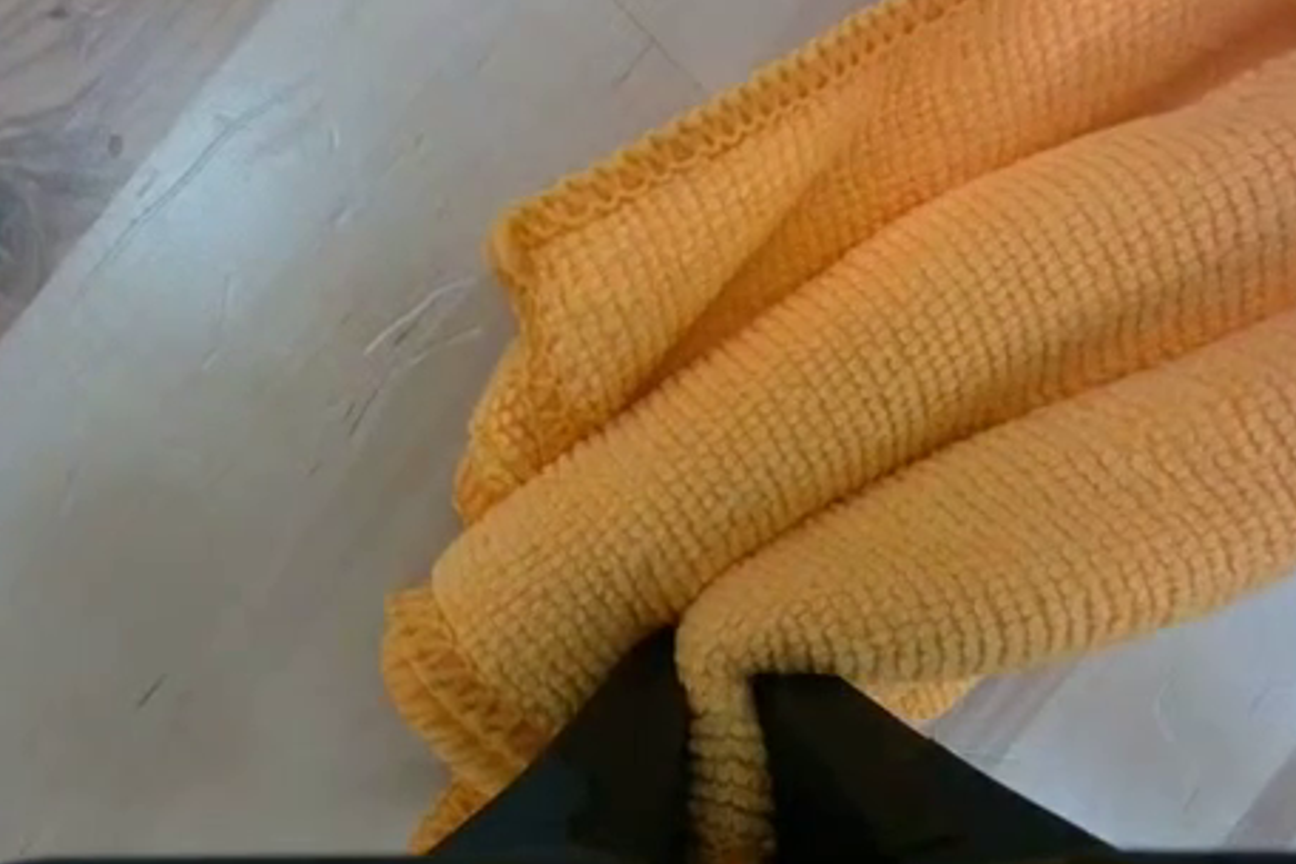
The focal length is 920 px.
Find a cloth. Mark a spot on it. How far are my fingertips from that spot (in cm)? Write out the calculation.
Where the fingertips would meet: pixel (704, 673), depth ≈ 11.0 cm
Cloth: pixel (1018, 322), depth ≈ 10.3 cm
Ahead = object depth - fingertip depth = 10.3 - 11.0 = -0.7 cm
Right of the fingertips ≈ 3.5 cm
Down from the fingertips ≈ -4.0 cm
Distance = √(ahead² + right² + down²) = √((-0.7)² + 3.5² + (-4.0)²) = 5.4 cm
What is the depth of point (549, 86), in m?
0.11
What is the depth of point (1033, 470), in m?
0.10
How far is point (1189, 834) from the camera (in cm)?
13.8
